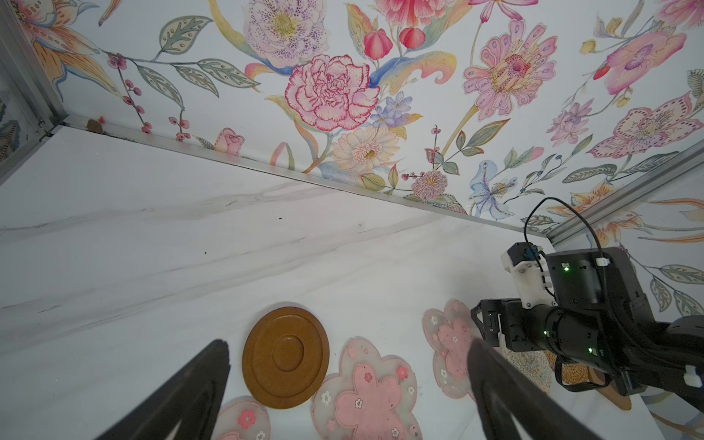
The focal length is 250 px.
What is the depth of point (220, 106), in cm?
43.5
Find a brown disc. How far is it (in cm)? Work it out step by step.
Position in the image: (287, 349)
Edges: (242, 357), (329, 357)
Span in pixels = 329 - 242 = 87 px
Actual span ≈ 10.8 cm
Distance from the camera = focal length × actual span / span in pixels = 250 × 10.8 / 87 = 31.0 cm
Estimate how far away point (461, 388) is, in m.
0.38
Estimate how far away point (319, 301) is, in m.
0.38
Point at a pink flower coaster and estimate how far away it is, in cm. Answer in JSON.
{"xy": [365, 398], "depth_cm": 32.8}
